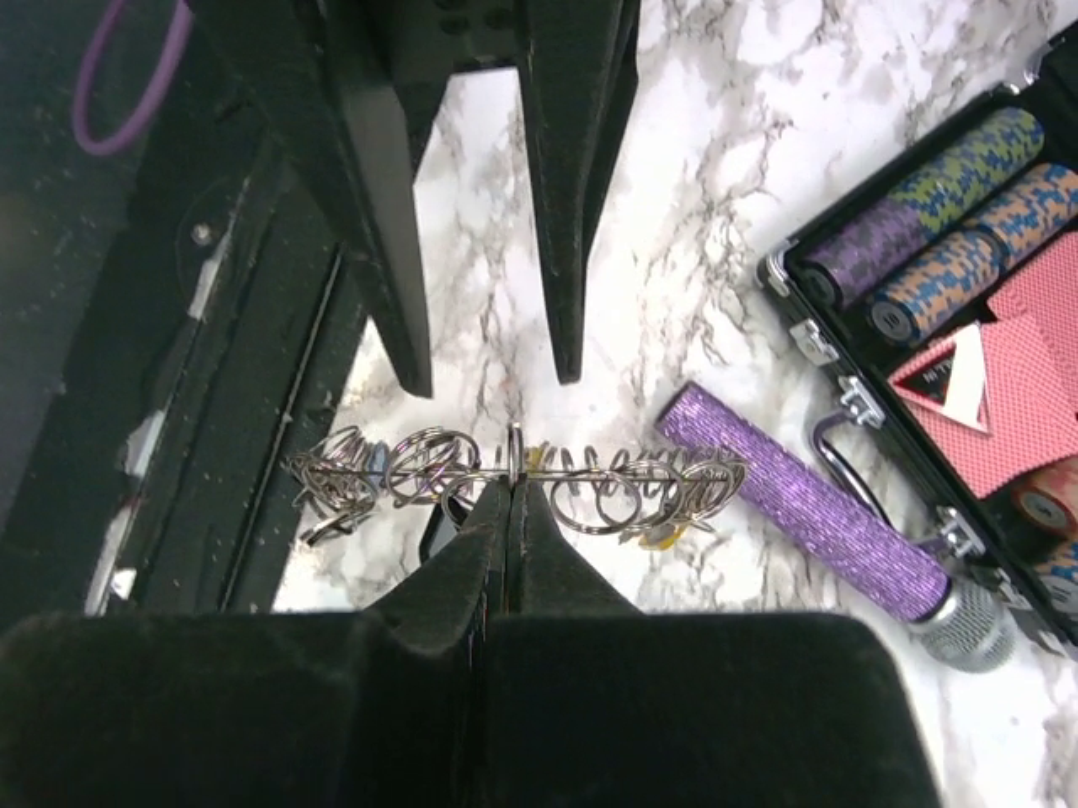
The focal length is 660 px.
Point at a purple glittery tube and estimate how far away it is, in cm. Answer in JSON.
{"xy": [817, 514], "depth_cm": 37.0}
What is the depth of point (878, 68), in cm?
44.6
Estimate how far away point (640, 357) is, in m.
0.409
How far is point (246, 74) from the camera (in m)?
0.107
